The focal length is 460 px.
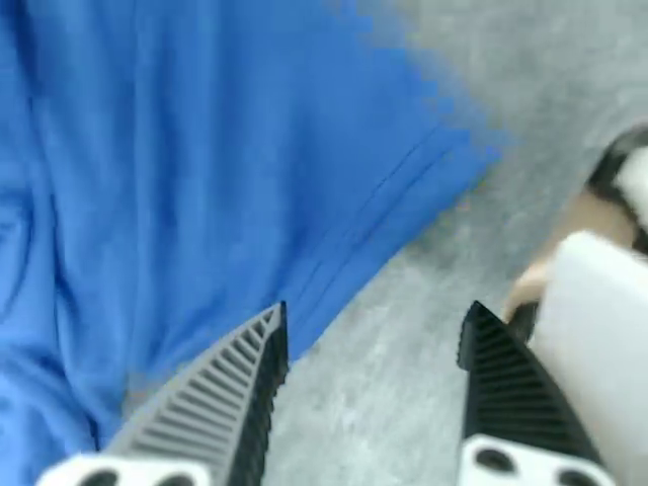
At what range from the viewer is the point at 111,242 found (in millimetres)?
142

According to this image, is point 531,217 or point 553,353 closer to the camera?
point 553,353

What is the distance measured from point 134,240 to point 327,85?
0.246 ft

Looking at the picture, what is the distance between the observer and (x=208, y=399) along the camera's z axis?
3.60 inches

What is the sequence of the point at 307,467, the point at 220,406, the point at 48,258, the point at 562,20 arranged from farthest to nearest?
the point at 307,467
the point at 48,258
the point at 562,20
the point at 220,406

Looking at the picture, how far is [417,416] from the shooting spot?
159 mm

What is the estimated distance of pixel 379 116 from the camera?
129mm

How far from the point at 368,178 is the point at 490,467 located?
0.278 feet

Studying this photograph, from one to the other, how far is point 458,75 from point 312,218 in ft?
0.187

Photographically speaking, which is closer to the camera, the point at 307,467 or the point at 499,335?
the point at 499,335

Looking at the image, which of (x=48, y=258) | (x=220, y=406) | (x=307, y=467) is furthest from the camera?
(x=307, y=467)

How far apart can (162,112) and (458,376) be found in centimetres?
12.5

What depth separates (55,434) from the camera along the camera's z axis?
0.506 feet

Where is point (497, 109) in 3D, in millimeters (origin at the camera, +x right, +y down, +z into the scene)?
(49, -38, 129)

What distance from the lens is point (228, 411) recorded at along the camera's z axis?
0.089 meters

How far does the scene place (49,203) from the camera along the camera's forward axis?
0.453ft

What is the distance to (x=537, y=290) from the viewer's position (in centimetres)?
14.5

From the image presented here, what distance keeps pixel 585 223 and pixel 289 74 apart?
98 millimetres

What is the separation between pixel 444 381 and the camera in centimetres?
15.5

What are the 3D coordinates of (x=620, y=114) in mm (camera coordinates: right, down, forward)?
(84, -36, 128)

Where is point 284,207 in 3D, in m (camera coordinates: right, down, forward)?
(-0.011, -0.011, 0.138)

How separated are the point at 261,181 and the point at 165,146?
0.029 meters

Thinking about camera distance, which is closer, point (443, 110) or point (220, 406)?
point (220, 406)
